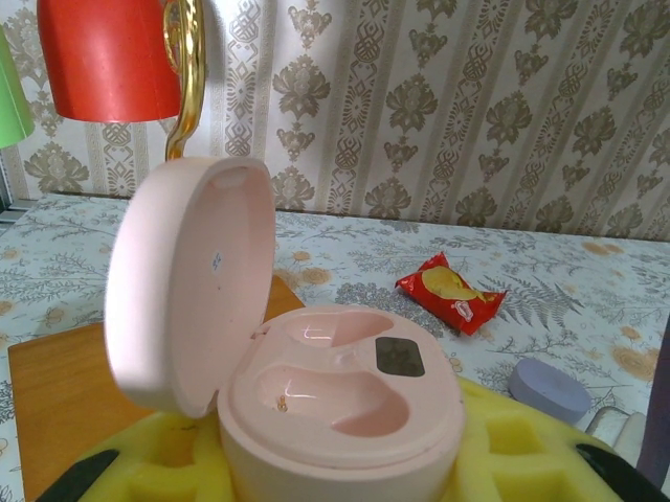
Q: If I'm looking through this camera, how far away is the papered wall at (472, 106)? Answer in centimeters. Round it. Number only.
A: 53
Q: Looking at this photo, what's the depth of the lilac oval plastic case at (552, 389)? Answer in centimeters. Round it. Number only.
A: 32
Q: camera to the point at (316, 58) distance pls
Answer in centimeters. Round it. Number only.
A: 47
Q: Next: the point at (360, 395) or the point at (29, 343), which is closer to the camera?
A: point at (360, 395)
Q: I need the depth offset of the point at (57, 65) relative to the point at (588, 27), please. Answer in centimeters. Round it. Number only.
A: -26
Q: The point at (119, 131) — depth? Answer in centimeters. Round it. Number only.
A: 48
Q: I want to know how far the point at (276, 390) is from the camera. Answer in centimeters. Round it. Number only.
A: 7
